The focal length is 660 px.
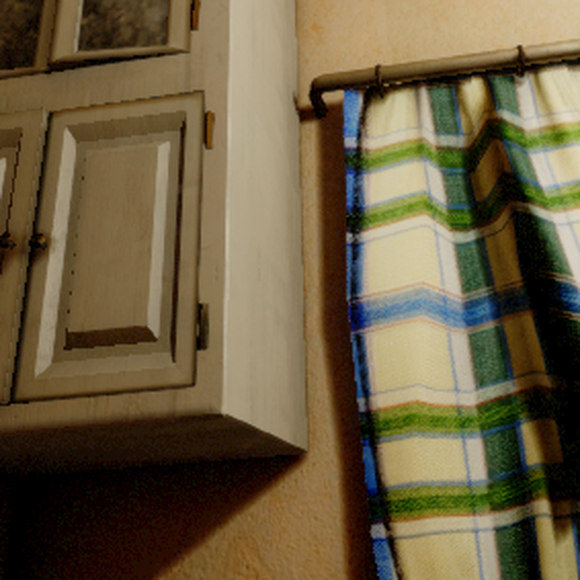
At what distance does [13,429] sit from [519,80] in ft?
3.95

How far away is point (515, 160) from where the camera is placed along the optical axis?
131cm

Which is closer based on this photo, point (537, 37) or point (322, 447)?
point (322, 447)

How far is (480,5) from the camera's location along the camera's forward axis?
62.6 inches

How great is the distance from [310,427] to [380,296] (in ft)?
0.99

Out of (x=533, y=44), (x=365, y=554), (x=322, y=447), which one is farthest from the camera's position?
(x=533, y=44)

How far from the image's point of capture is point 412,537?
115 cm

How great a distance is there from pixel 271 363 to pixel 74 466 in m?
0.48

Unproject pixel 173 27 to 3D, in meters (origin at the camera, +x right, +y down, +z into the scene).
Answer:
(-0.19, -0.44, 1.12)

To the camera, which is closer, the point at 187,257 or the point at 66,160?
the point at 187,257

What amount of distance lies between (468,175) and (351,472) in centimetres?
68

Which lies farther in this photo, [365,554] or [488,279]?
[488,279]

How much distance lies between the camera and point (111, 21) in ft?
3.79

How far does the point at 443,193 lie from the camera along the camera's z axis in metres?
1.40

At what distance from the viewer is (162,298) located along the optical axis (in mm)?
975

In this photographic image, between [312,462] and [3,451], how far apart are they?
1.80 ft

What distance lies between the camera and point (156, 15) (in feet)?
3.76

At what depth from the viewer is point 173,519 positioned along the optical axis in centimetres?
136

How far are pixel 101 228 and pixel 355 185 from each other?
23.4 inches

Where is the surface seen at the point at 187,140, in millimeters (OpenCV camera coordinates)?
(-153, -233, 1042)

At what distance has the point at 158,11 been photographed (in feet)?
3.77

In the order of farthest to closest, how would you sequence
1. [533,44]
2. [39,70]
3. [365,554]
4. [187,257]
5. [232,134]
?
[533,44], [365,554], [39,70], [232,134], [187,257]

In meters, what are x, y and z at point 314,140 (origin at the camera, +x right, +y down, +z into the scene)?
(0.07, -0.36, 1.58)
